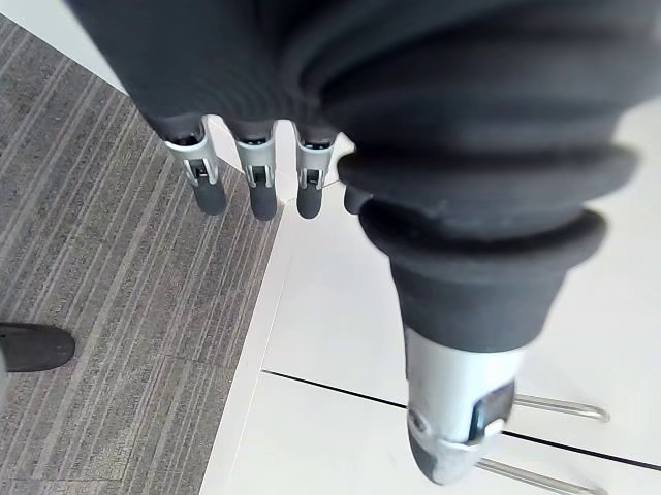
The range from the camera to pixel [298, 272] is 0.675 m.
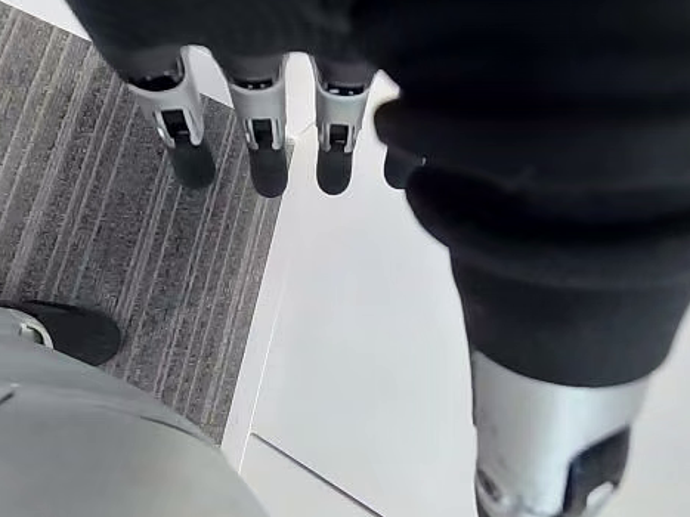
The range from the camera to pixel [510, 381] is 0.065 m.
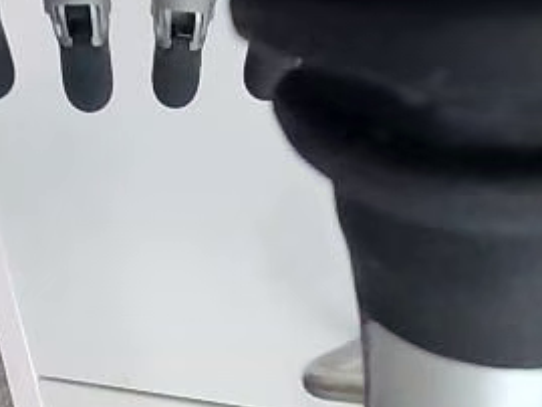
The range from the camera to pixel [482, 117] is 0.052 m.
